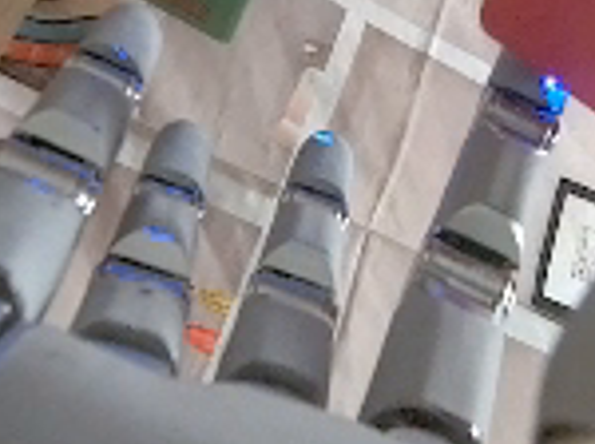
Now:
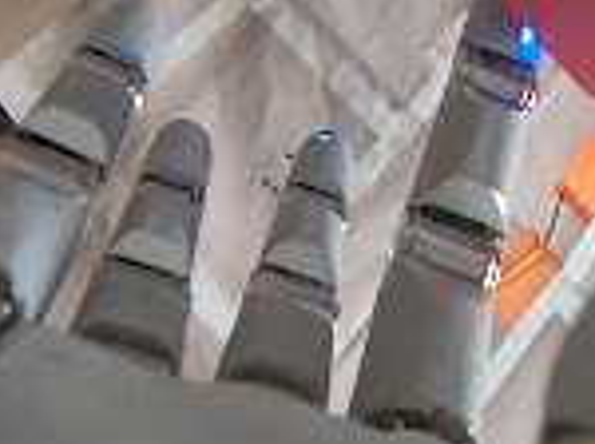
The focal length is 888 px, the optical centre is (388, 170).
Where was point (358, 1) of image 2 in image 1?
[195, 101]
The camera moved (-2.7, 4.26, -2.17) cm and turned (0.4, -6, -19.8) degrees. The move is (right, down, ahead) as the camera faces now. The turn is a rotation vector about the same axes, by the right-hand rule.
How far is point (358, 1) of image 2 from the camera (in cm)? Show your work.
In image 1: (195, 101)
Lens distortion: small, but non-square pixels can throw off triangulation
Estimated depth ≈ 65.0 cm
